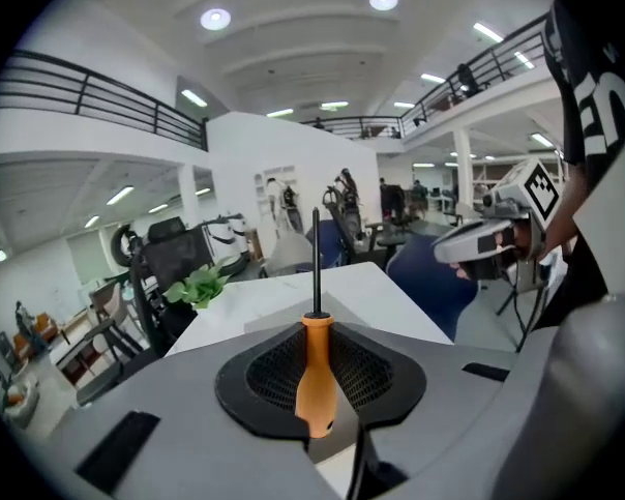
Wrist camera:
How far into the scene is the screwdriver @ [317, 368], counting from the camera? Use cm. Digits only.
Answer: 9.4
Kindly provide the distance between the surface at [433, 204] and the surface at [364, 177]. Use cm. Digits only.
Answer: 322.2
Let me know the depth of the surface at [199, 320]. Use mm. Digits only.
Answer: 435
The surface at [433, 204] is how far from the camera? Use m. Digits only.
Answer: 4.469
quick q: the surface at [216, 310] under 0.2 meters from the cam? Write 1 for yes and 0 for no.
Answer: 0
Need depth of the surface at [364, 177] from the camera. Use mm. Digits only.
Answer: 3225
